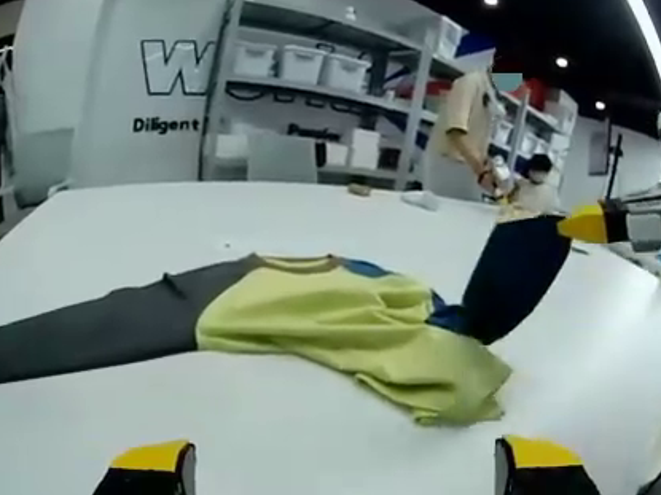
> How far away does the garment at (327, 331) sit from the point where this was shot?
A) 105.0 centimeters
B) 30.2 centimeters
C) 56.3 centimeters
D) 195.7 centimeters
B
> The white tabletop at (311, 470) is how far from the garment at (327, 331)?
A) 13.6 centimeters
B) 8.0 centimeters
A
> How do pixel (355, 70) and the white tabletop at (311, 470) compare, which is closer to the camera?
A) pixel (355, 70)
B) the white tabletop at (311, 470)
B
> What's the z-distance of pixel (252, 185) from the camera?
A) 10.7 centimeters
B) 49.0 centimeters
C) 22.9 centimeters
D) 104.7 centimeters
D
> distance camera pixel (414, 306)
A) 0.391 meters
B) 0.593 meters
A
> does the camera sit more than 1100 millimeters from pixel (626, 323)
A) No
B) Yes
A
